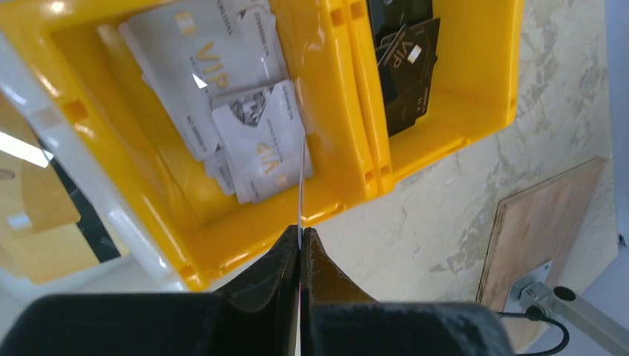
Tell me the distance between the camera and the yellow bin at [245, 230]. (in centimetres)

22.7

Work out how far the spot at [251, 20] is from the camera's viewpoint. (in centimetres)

18.5

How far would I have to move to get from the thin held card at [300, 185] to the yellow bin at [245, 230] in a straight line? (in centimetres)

5.3

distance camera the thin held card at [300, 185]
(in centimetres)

24.5

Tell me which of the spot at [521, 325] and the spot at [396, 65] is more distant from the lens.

spot at [521, 325]

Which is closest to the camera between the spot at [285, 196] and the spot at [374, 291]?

spot at [285, 196]

